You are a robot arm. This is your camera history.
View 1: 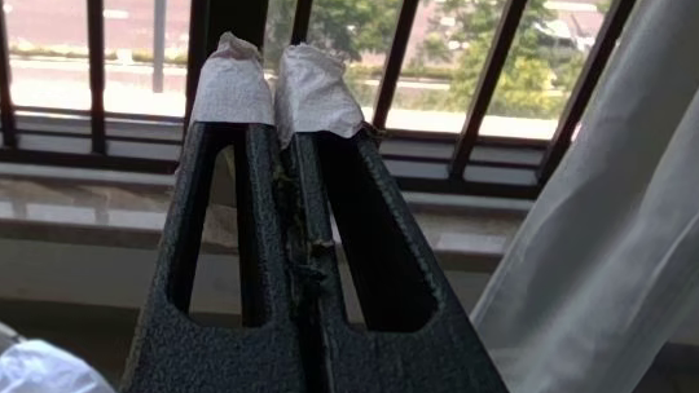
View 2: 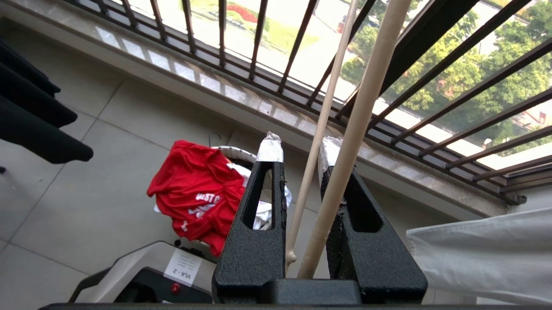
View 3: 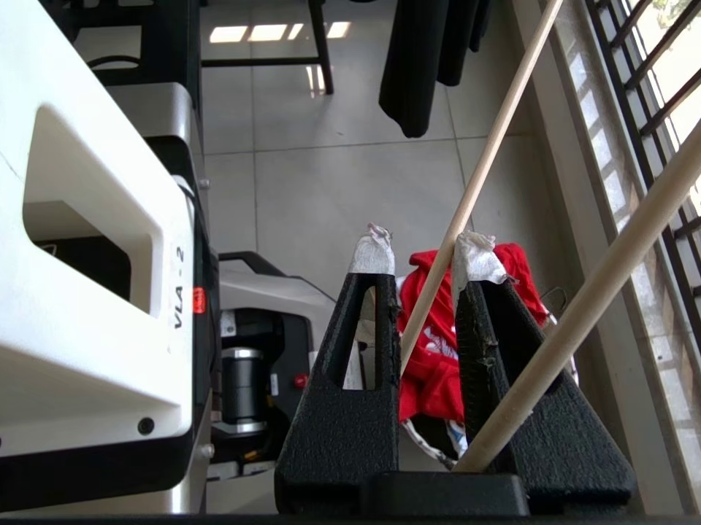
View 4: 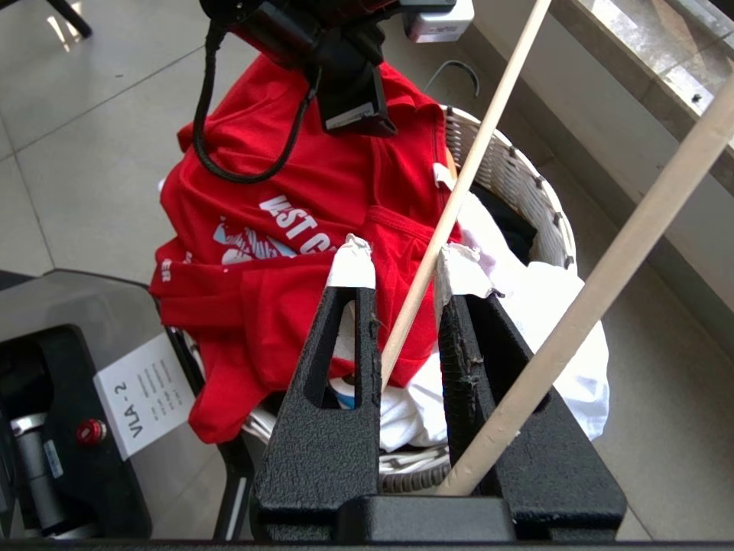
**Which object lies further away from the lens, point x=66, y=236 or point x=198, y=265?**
point x=66, y=236

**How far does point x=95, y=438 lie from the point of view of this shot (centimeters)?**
52.8 centimeters

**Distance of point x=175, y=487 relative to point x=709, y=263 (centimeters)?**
68.7 centimeters

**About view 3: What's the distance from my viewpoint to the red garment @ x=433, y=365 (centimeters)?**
82.9 centimeters

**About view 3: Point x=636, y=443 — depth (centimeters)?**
103.2 centimeters

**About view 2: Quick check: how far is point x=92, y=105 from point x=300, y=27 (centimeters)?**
110.5 centimeters

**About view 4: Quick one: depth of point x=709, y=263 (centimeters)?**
63.5 centimeters

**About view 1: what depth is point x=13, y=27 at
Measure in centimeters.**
106.2 centimeters

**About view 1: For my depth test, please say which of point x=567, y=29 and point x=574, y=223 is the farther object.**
point x=567, y=29

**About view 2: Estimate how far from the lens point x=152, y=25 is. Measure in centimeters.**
113.8 centimeters

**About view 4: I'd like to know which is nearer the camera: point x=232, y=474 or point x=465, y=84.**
point x=232, y=474

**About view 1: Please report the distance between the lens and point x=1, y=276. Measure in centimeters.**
124.8 centimeters

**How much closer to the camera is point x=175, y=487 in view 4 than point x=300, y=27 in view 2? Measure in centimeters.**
31.7 centimeters

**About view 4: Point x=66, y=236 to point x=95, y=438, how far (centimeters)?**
54.9 centimeters

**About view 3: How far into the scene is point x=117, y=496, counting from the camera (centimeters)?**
31.3 centimeters

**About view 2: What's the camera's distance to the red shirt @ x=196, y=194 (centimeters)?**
92.8 centimeters

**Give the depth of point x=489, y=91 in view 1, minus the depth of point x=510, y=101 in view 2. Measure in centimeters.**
36.4 centimeters

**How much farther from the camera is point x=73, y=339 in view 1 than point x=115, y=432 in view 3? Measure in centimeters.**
102.3 centimeters

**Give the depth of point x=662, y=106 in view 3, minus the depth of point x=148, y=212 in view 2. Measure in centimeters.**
-26.4 centimeters

